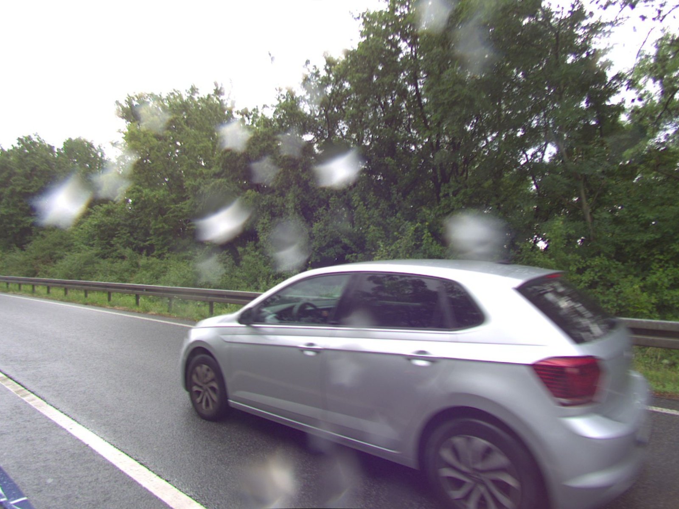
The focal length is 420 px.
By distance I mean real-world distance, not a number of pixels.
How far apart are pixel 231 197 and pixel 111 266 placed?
867 centimetres

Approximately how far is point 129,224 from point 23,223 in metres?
16.1

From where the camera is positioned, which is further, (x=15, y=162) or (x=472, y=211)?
(x=15, y=162)

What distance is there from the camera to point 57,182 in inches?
1280

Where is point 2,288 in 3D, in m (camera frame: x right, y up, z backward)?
(-19.18, -1.86, -23.25)

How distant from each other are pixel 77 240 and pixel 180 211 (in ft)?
21.8

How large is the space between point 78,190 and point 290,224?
94.1 ft

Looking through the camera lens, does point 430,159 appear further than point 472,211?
Yes

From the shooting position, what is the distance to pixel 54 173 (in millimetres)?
31571

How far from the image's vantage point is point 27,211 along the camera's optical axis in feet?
101

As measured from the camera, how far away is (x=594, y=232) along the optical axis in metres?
8.27

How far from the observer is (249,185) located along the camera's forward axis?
21.2 m

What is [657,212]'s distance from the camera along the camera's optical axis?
766 cm

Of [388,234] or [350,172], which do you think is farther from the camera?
[350,172]

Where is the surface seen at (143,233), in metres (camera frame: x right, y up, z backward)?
(-9.60, 0.98, -20.33)

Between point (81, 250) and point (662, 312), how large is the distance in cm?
2472

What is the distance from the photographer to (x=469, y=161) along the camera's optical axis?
441 inches

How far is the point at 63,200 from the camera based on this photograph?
3115 centimetres

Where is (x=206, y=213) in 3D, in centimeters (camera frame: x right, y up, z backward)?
(-555, 166, -1747)

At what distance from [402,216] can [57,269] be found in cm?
1880

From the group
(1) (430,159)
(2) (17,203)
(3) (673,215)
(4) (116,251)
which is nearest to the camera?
(3) (673,215)

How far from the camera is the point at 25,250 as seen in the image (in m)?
27.2

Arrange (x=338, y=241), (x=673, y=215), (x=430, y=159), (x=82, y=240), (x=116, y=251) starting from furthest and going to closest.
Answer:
(x=82, y=240)
(x=116, y=251)
(x=338, y=241)
(x=430, y=159)
(x=673, y=215)
